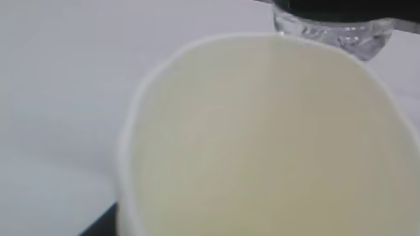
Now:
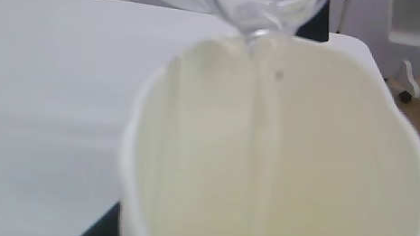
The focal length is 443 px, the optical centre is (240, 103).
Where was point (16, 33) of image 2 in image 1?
[127, 13]
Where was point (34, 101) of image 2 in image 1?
[145, 67]
